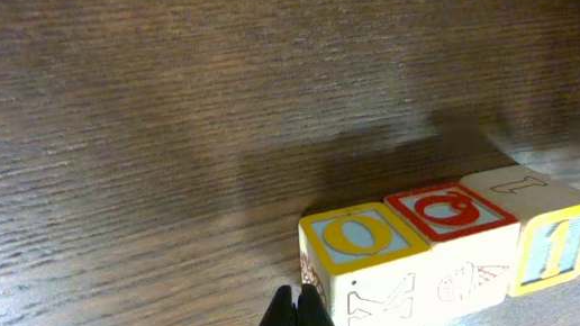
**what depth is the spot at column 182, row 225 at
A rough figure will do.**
Roughly 11 centimetres.

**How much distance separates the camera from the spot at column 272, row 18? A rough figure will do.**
Roughly 10 centimetres.

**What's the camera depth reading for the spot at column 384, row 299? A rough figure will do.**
Roughly 10 centimetres.

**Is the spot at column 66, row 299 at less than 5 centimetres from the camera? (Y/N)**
N.

